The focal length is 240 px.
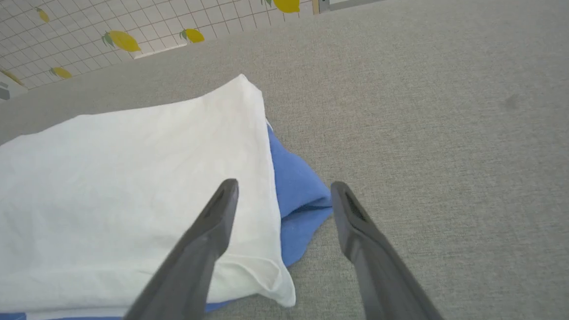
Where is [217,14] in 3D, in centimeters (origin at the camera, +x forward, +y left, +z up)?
(77.7, 21.8, 47.5)

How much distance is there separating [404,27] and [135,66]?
1.211 ft

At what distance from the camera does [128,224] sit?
0.569 ft

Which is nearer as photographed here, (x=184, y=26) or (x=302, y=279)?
(x=302, y=279)

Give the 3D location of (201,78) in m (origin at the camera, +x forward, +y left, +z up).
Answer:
(0.286, 0.099, 0.097)

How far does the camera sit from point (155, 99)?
0.281 meters

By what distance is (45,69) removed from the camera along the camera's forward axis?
896 millimetres

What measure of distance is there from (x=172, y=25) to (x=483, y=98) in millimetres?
901

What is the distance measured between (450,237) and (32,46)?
1.313m

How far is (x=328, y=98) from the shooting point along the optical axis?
0.750ft

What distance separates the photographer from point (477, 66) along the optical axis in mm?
227

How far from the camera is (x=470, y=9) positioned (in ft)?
0.951

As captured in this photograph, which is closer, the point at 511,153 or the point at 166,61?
the point at 511,153

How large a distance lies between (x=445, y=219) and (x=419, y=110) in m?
0.095

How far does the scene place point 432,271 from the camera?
0.139m

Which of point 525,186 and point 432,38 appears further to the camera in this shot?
point 432,38

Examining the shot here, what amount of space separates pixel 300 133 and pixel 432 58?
0.499 ft

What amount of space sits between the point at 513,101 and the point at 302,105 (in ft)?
0.577

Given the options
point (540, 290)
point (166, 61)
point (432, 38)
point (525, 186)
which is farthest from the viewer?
point (166, 61)

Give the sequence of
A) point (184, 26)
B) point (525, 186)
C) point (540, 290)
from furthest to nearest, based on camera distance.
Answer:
point (184, 26) → point (525, 186) → point (540, 290)

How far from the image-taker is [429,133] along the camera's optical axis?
192 millimetres

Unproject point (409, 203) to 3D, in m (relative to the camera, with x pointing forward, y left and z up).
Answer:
(0.166, -0.085, -0.030)

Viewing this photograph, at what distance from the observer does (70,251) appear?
169 mm
